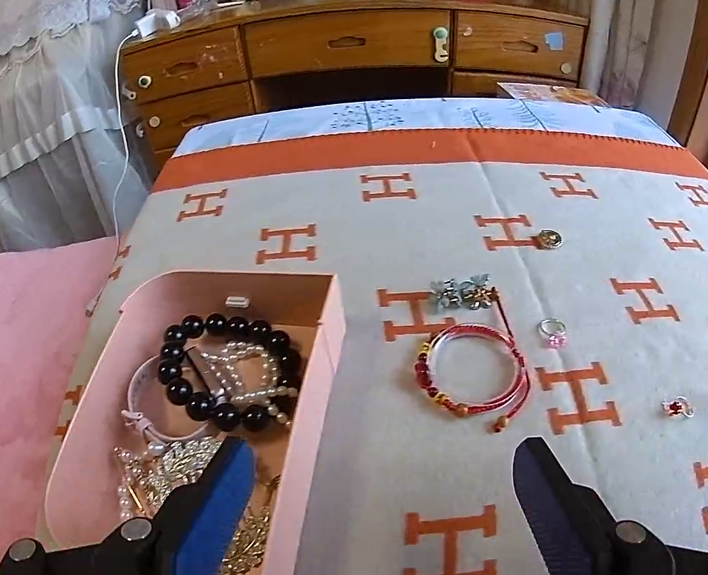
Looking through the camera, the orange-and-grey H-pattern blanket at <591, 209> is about 34.0 cm away.
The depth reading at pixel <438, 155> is 41.3 cm.
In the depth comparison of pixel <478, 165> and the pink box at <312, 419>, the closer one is the pink box at <312, 419>.
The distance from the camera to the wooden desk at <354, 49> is 92.3 cm.
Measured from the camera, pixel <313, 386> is 20.3 cm away.
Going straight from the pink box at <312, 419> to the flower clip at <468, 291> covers 13.4 cm.
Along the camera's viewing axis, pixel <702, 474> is 17.0 cm out.
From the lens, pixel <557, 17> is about 79.9 cm away.
